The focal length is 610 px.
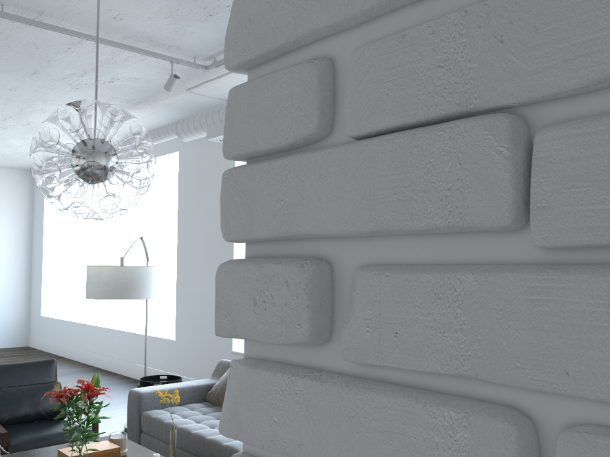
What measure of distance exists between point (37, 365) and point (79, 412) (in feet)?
8.08

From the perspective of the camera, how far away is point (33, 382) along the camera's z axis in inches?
189

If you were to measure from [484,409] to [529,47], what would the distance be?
0.63 ft

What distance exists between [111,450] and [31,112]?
500 cm

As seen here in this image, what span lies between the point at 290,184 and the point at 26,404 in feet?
15.7

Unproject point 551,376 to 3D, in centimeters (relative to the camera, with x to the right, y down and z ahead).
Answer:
(12, 7, 30)

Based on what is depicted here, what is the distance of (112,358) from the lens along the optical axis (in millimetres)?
8430

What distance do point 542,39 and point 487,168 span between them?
0.23 ft

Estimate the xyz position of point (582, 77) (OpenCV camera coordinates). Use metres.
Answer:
(0.13, -0.07, 0.30)

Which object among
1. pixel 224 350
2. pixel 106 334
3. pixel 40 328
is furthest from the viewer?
pixel 40 328

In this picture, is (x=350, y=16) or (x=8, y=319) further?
(x=8, y=319)

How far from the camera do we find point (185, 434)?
156 inches

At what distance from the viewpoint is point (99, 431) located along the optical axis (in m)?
5.34

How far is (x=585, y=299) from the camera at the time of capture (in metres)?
0.29

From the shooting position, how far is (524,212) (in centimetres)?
32

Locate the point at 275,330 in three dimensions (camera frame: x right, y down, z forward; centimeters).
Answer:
(-2, 7, 43)

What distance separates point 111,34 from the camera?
4619mm

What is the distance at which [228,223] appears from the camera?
49 centimetres

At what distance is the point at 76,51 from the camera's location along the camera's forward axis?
4986 mm

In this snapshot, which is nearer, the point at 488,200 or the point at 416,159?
the point at 488,200

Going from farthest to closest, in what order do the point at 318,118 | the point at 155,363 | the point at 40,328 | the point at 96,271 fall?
1. the point at 40,328
2. the point at 155,363
3. the point at 96,271
4. the point at 318,118

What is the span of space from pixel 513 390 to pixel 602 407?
0.05 meters

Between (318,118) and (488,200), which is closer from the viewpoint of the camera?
(488,200)
